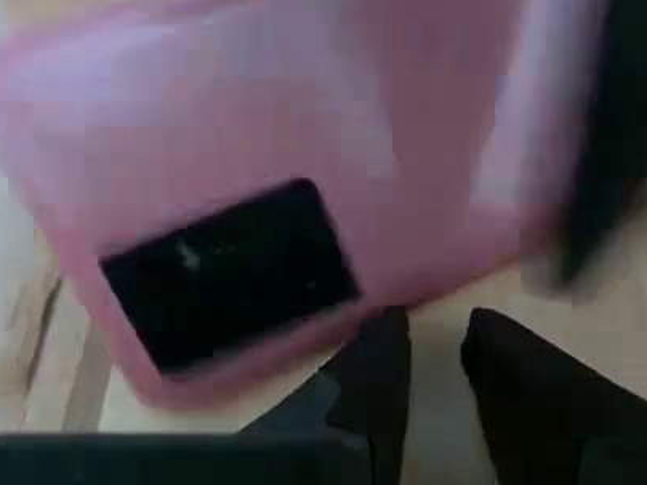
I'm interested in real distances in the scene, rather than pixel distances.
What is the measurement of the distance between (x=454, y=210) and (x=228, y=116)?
49 millimetres

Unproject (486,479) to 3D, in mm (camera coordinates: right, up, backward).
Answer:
(31, -45, -94)

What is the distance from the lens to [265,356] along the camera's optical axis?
107 millimetres

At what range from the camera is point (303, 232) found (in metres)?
0.101

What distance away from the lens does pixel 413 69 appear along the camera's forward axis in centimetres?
9.7

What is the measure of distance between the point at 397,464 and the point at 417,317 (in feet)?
0.139

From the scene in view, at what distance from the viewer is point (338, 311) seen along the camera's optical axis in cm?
10.8

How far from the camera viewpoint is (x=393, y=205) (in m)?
0.104

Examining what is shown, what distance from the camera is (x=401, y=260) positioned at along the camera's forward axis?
0.355 ft

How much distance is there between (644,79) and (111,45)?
76 millimetres

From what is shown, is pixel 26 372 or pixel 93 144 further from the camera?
pixel 26 372

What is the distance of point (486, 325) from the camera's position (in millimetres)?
91

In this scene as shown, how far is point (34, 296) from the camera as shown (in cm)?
13.0

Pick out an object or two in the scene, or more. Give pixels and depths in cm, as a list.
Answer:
- pink case [295,156]: 9.7 cm

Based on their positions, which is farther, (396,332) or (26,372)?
(26,372)

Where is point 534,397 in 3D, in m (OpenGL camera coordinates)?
(0.028, -0.021, -0.067)

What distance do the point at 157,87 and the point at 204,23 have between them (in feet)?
0.042
